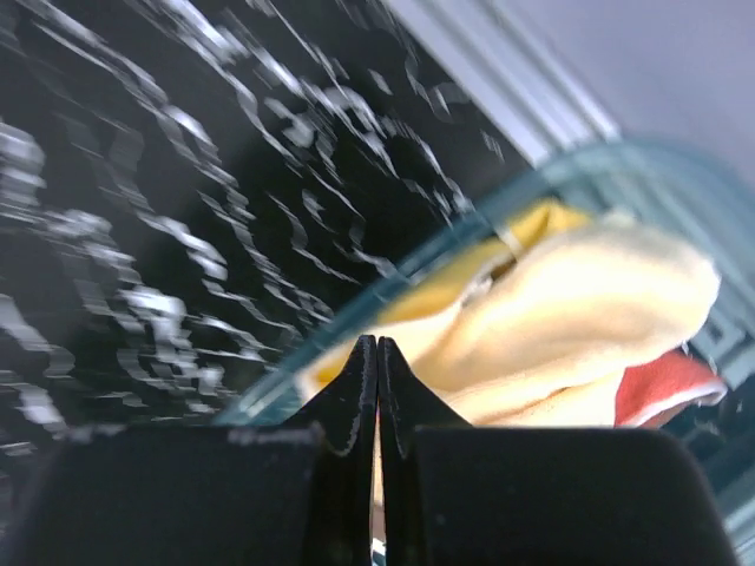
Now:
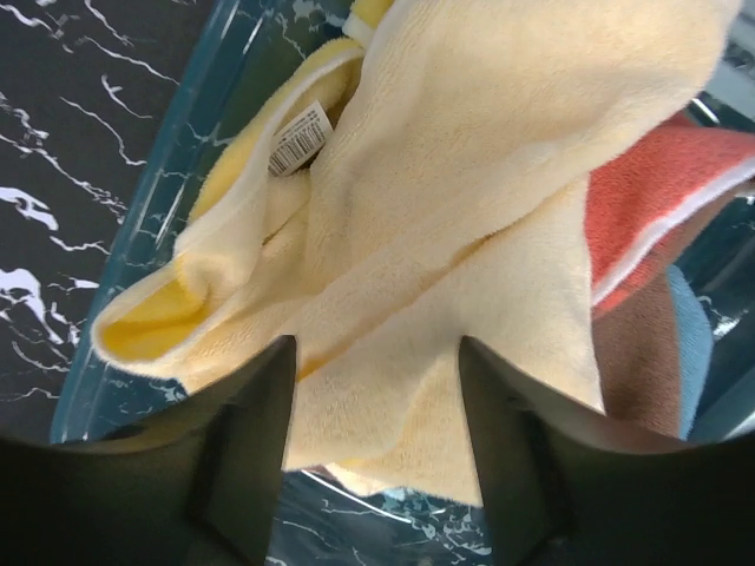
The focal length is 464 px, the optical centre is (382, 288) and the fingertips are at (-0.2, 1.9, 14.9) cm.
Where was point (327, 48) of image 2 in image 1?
[494, 247]
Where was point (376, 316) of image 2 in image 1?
[495, 415]
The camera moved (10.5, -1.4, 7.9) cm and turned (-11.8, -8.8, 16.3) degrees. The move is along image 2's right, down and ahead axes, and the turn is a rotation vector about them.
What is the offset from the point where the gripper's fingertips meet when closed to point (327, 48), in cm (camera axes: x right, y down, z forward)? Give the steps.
Match in image 1: (494, 247)
Lens distortion: small
With the camera's turn undone = (494, 247) rotated by (11.8, 8.8, -16.3) degrees = (547, 100)
Shift in x = 547 - 327 = 220 px
Pixels from centre = 547 - 382 = 165 px
Depth = (focal length · move right - pixels from centre · move ahead) / shift = (464 · 10.5 - 165 · 7.9) / 220 = (4872 - 1303.5) / 220 = 3568.5 / 220 = 16.2 cm
Right of the camera = (x - centre x) · depth / focal length = (327 - 382) · 16.2 / 464 = -1.9 cm
Down from the camera = (y - centre y) · depth / focal length = (48 - 288) · 16.2 / 464 = -8.4 cm
From the fingertips = (right, down, depth) - fingertips = (-1.9, -8.4, 16.2) - (-0.2, 1.9, 14.9) = (-1.7, -10.3, 1.3) cm
Is that point where the fingertips would close? no
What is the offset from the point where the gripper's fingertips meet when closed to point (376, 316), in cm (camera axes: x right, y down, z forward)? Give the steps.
Match in image 1: (495, 415)
Lens distortion: small
With the camera's turn undone = (495, 415) rotated by (11.8, 8.8, -16.3) degrees = (588, 274)
Shift in x = 588 - 376 = 212 px
Pixels from centre = 588 - 382 = 206 px
Depth = (focal length · move right - pixels from centre · move ahead) / shift = (464 · 10.5 - 206 · 7.9) / 212 = (4872 - 1627.4) / 212 = 3244.6 / 212 = 15.3 cm
Right of the camera = (x - centre x) · depth / focal length = (376 - 382) · 15.3 / 464 = -0.2 cm
Down from the camera = (y - centre y) · depth / focal length = (316 - 288) · 15.3 / 464 = 0.9 cm
From the fingertips = (right, down, depth) - fingertips = (-0.2, 0.9, 15.3) - (-0.2, 1.9, 14.9) = (0.0, -1.0, 0.4) cm
Is that point where the fingertips would close? maybe
